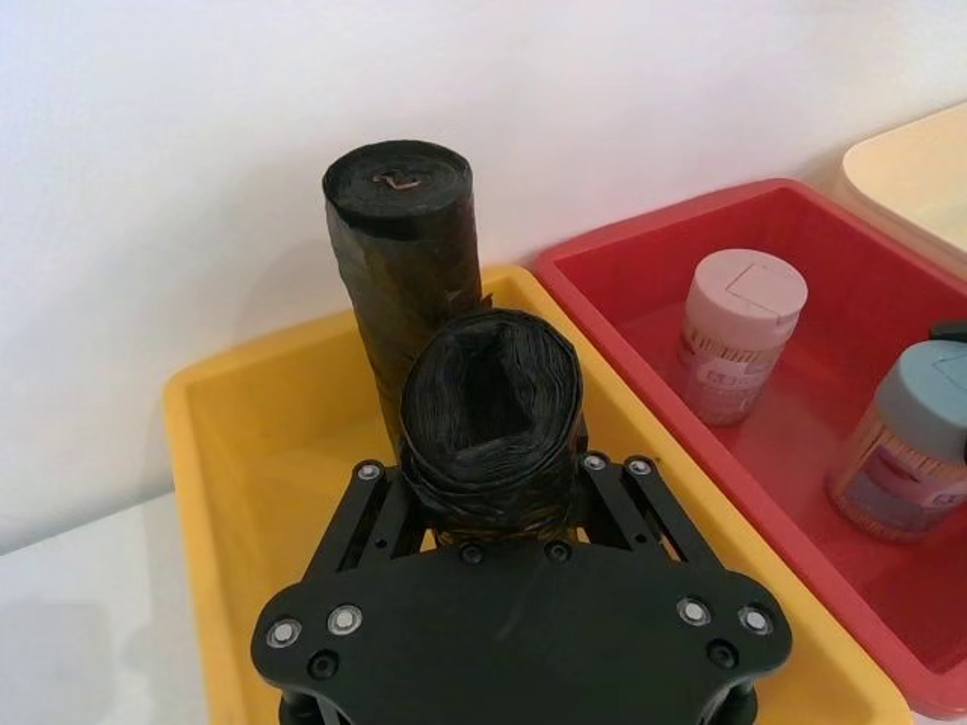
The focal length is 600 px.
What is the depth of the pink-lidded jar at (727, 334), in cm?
27.9
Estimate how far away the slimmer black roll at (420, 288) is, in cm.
20.0
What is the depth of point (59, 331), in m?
0.22
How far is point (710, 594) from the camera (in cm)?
10.6
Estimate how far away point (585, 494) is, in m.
0.15
